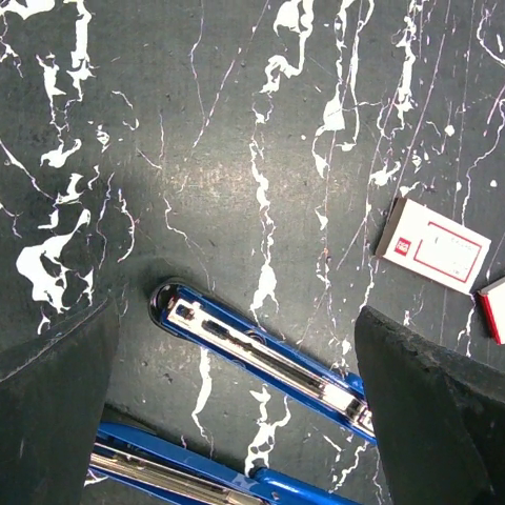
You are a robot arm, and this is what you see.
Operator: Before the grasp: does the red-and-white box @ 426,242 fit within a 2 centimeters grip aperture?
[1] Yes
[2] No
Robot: 2
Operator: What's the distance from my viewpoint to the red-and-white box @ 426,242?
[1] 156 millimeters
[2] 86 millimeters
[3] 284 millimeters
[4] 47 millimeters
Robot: 3
